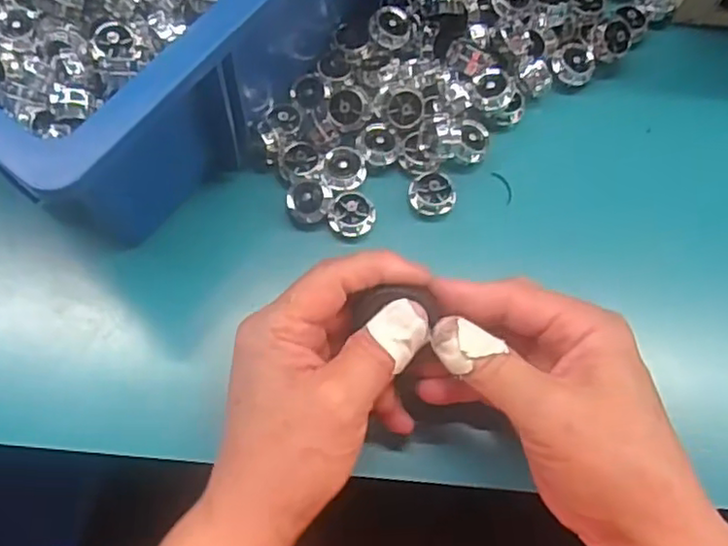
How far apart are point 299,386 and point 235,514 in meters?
0.05

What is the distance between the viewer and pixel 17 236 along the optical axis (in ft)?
1.17

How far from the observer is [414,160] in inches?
15.00

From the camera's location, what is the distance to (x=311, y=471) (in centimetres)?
25.2

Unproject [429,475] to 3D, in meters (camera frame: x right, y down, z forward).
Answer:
(0.031, 0.098, 0.325)

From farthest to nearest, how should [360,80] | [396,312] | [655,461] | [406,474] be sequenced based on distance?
[360,80]
[406,474]
[396,312]
[655,461]

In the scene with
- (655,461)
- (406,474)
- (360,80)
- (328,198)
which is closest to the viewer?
(655,461)

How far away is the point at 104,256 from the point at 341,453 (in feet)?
0.60

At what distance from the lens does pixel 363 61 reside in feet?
1.31

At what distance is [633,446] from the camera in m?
0.25

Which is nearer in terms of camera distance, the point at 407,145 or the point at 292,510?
the point at 292,510

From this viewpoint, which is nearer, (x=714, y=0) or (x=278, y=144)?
(x=278, y=144)

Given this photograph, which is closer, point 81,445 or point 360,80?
point 81,445

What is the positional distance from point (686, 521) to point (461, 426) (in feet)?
0.35

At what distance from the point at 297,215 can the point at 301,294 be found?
3.82 inches

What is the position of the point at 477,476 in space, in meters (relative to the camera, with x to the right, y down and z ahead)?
(0.054, 0.097, 0.321)

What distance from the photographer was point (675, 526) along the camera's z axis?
24.3 centimetres

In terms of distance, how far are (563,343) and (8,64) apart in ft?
1.04

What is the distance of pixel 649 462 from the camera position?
0.25 metres

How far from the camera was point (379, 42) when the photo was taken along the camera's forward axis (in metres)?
0.40

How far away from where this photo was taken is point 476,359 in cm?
26.9

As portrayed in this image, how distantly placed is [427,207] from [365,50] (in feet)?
0.34

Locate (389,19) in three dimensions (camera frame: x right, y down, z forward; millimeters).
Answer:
(15, -150, 397)
